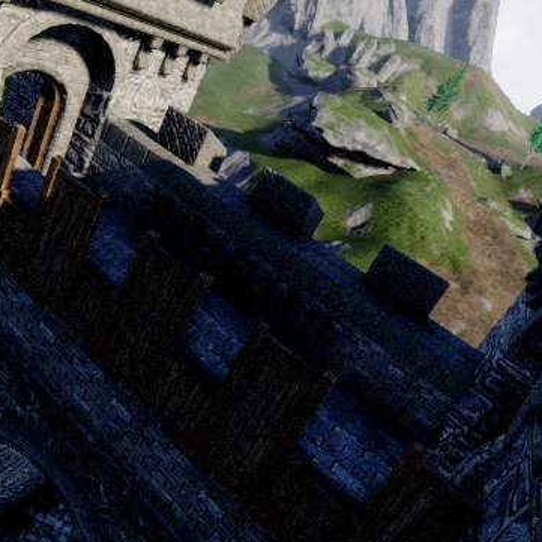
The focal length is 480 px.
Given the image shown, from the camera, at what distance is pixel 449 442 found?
9.09 m

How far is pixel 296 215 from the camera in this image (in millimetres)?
10185

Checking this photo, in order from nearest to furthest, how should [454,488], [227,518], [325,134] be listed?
[454,488] < [227,518] < [325,134]

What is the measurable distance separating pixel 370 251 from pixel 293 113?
78.5ft

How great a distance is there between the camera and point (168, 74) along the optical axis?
470 inches

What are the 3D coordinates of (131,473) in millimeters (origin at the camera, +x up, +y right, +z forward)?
(-3044, -2166, 7656)

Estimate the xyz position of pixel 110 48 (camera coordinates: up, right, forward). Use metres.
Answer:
(5.04, -3.63, 10.08)

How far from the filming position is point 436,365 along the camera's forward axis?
8933 millimetres

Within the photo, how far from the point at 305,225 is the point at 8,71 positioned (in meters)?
7.04

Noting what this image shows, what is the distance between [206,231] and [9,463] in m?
8.62

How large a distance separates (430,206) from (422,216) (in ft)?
9.29

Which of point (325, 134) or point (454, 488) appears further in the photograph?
point (325, 134)

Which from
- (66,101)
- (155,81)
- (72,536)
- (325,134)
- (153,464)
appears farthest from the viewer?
(325,134)

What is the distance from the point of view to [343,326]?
9.56 metres

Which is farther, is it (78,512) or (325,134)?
(325,134)

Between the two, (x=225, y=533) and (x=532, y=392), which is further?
(x=225, y=533)

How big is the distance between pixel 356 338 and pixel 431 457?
2.37 m

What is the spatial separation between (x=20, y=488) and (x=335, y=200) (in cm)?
3667

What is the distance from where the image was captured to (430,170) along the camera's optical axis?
180ft

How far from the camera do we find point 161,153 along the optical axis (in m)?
10.9

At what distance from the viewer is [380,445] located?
8889 millimetres

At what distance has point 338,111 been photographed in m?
51.2

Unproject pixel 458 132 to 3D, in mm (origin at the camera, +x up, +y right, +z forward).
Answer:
(23280, 30802, 79678)
